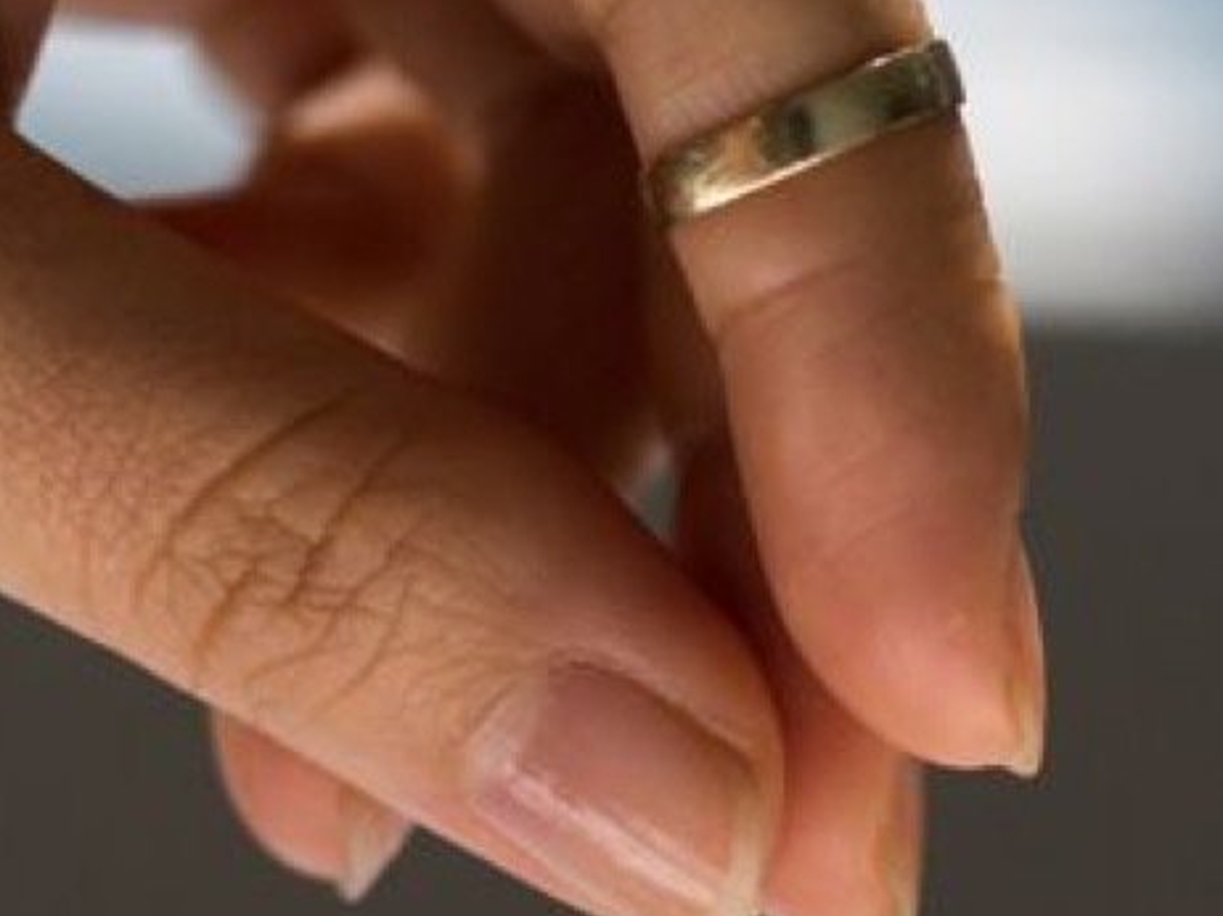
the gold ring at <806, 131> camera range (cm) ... 46.0
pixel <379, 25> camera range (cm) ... 55.8
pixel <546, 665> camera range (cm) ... 44.0
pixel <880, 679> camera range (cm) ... 46.0
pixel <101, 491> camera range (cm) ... 44.0
